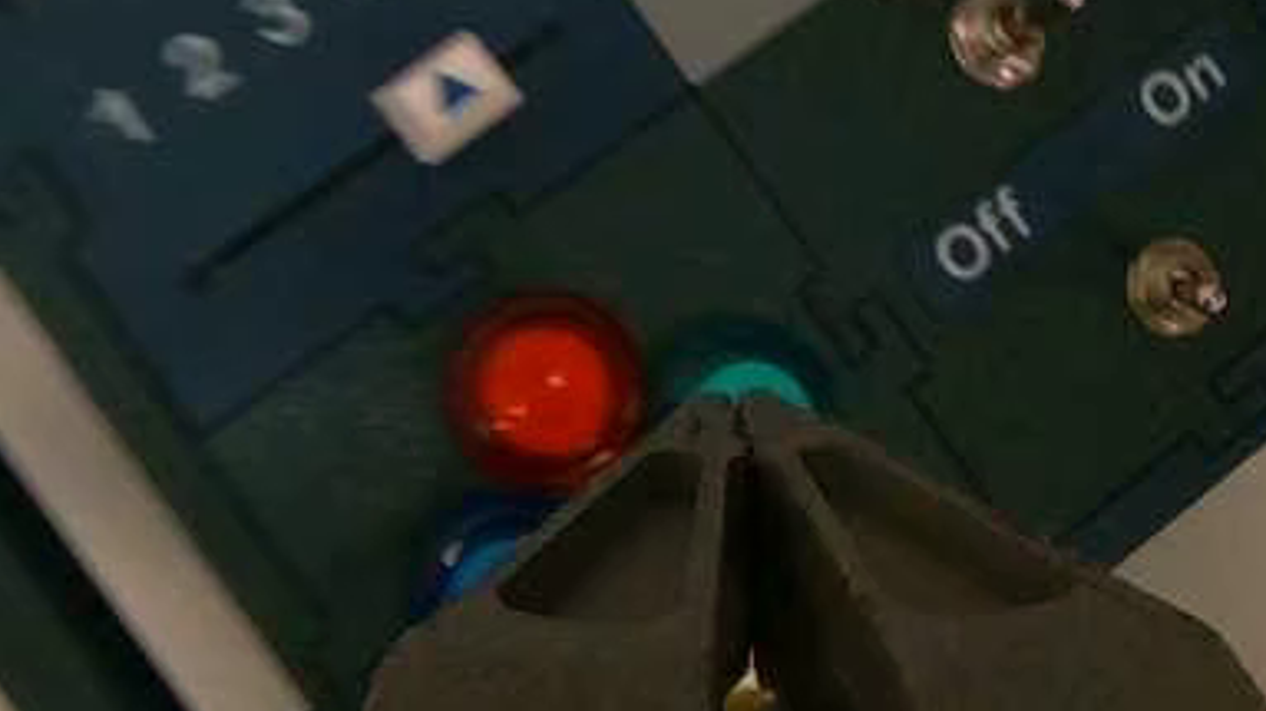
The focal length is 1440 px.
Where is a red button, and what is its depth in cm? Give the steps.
Position in the image: (547, 365)
Endpoints: (543, 295), (543, 487)
Apparent size = 487 − 295 = 192 px
Actual size ≈ 3.1 cm
Depth = focal length × actual size ÷ apparent size = 1440 × 3.1 ÷ 192 = 23.2 cm
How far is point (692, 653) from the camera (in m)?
0.084
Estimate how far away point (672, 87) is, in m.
0.242
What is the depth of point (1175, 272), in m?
0.249
